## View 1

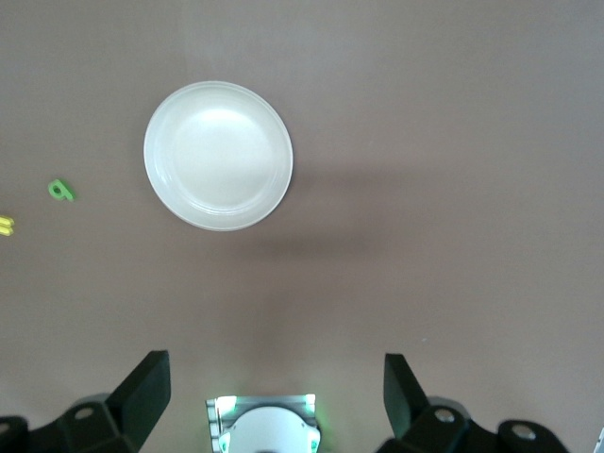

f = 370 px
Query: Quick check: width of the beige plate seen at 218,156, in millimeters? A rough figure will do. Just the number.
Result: 198
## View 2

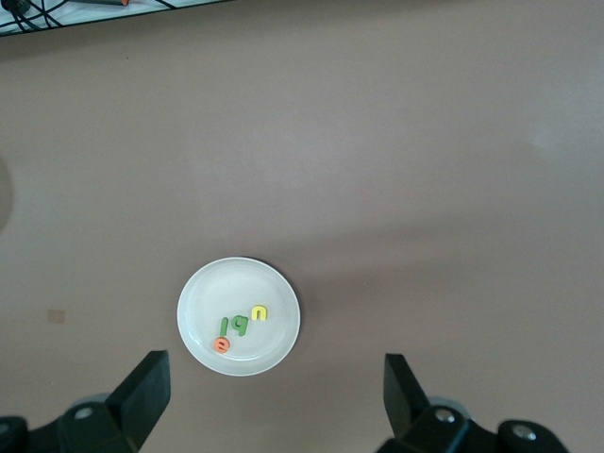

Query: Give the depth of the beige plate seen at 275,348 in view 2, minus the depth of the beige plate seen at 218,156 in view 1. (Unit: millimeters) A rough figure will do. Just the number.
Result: 95
